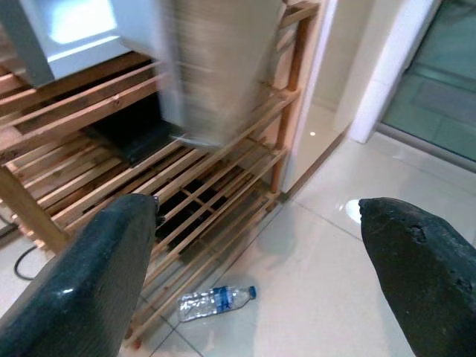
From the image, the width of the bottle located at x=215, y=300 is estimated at 6.4 cm.
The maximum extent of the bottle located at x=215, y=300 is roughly 21.4 cm.
